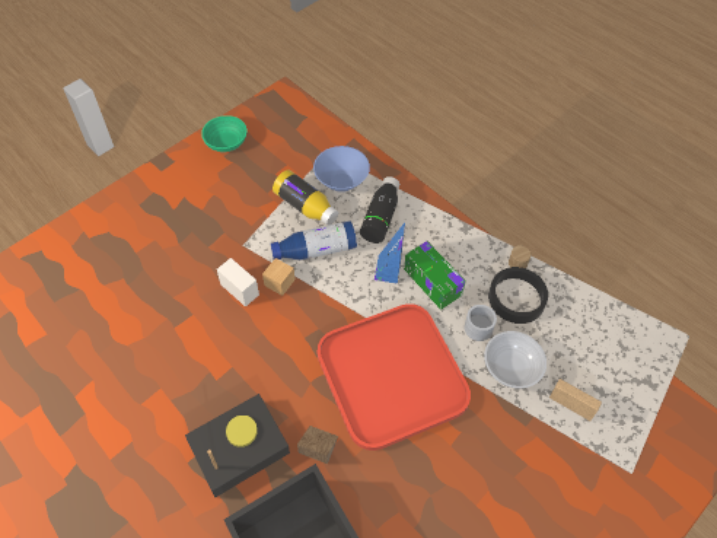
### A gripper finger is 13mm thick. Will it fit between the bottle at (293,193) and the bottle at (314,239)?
Nope.

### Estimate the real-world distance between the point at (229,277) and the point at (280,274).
81mm.

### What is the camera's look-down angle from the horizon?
58 deg.

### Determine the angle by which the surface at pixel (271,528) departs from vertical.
90 deg.

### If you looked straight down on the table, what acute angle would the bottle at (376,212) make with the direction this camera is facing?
17 deg.

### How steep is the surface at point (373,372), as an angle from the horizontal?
0 deg.

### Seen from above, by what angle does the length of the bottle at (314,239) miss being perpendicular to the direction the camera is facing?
15 deg.

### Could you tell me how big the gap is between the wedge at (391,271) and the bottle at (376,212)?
20mm.

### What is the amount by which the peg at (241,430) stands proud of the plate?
7mm.

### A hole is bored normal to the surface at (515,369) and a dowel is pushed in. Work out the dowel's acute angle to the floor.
90 deg.

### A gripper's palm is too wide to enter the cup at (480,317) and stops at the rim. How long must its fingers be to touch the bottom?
27mm.

